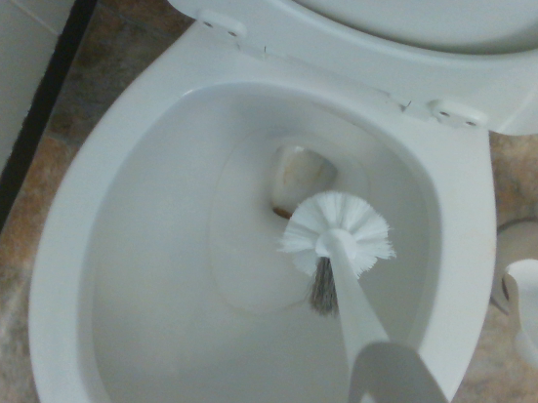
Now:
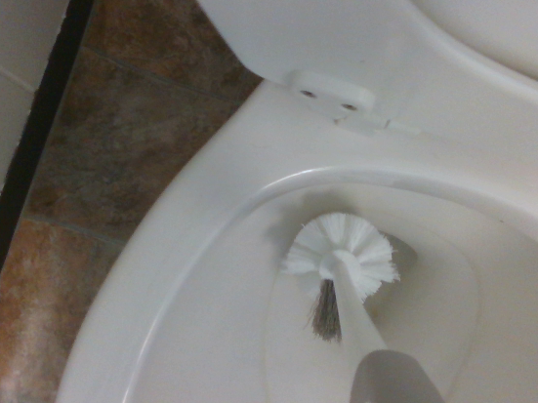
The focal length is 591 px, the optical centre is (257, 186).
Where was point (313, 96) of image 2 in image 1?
[211, 26]
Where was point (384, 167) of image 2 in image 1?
[271, 83]
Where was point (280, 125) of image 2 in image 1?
[205, 51]
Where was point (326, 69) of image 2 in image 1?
[214, 7]
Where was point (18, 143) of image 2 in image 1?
[43, 75]
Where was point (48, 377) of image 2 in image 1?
hidden
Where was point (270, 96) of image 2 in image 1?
[199, 31]
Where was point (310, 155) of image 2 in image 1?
[223, 72]
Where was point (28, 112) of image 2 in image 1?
[53, 52]
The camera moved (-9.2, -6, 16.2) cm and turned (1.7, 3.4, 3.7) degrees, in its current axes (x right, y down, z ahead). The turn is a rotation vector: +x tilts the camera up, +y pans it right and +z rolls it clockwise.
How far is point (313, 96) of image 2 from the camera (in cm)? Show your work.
Same point in image 1: (211, 26)
Lens distortion: small
With the camera's turn undone = (211, 26) rotated by (-1.7, -3.4, -3.7) degrees = (166, 48)
Parallax in x = 166 - 313 = -147 px
Pixels from centre = 166 - 257 = -91 px
Depth = (focal length · move right - pixels from centre · move ahead) / parallax = (591 · (-9.2) - (-91) · 16.2) / (-147) = (-5437.2 - (-1474.2)) / (-147) = -3963 / (-147) = 27.0 cm
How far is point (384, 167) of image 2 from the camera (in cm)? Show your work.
Same point in image 1: (271, 83)
Lens distortion: small
With the camera's turn undone = (271, 83) rotated by (-1.7, -3.4, -3.7) degrees = (230, 101)
Parallax in x = 230 - 384 = -154 px
Pixels from centre = 230 - 257 = -27 px
Depth = (focal length · move right - pixels from centre · move ahead) / parallax = (591 · (-9.2) - (-27) · 16.2) / (-154) = (-5437.2 - (-437.4)) / (-154) = -4999.8 / (-154) = 32.5 cm
